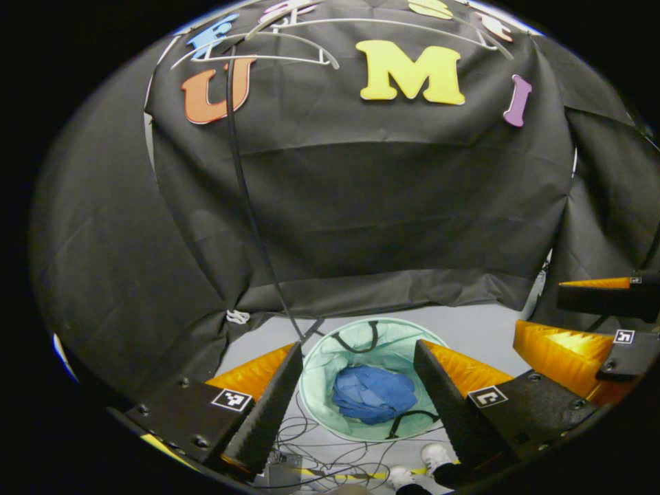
Q: what is distance of the black cloth wall @ [367, 199] to the camera
Answer in m. No need to be exact.
A: 0.71
Q: Quick one: the spot at pixel [214, 152] or the grey floor @ [484, 323], which is farther out from the camera?
A: grey floor @ [484, 323]
Q: Judging by depth only, is the spot at pixel [507, 233] nearer to the viewer than the spot at pixel [491, 331]?
A: yes
Q: what is distance of the spot at pixel [213, 317] to the camera
Answer in m. No need to be exact.
A: 0.96
Q: What is the true 3D distance from the grey floor @ [484, 323] to the black cloth wall @ [367, 199] in m? No need to be exact.
A: 0.94
